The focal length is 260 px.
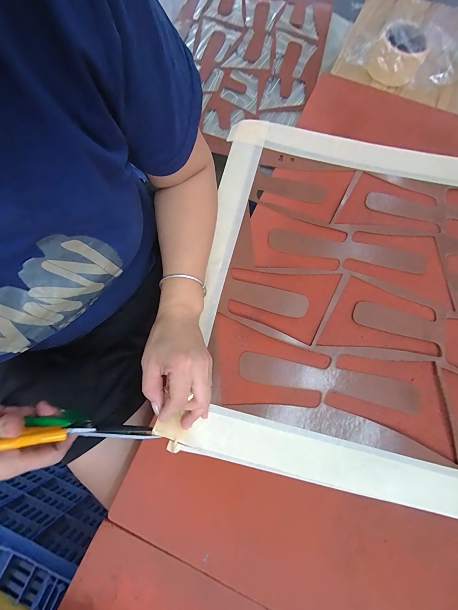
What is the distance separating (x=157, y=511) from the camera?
0.975 feet

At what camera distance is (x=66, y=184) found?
18.6 centimetres

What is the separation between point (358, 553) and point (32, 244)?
0.450 metres

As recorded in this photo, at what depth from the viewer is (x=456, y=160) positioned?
1.397 feet

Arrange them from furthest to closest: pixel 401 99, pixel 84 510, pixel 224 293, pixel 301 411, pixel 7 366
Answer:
pixel 84 510
pixel 401 99
pixel 7 366
pixel 224 293
pixel 301 411

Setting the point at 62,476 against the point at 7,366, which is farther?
the point at 62,476

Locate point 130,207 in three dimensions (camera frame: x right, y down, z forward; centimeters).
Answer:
(-9.7, -9.6, 25.5)

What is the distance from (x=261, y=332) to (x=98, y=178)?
0.817ft

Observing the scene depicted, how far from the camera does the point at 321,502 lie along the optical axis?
0.296m

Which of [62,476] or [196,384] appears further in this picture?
[62,476]

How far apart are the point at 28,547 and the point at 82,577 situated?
406 millimetres

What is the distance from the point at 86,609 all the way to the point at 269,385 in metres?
0.299

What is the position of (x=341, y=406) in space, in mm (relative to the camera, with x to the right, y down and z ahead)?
(141, 128, 327)

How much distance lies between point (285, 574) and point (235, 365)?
22.6 cm

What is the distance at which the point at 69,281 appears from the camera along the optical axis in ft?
0.831

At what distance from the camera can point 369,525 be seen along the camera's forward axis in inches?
11.43

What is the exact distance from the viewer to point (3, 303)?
0.222 metres

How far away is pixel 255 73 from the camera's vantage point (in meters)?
0.665

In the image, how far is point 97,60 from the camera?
15.7cm

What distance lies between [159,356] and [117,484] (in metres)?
0.241

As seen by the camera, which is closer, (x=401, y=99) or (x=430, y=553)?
(x=430, y=553)

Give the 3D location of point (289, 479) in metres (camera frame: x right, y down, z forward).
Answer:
(0.070, 0.203, 0.302)

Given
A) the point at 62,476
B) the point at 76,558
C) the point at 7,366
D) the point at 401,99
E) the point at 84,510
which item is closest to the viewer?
the point at 7,366
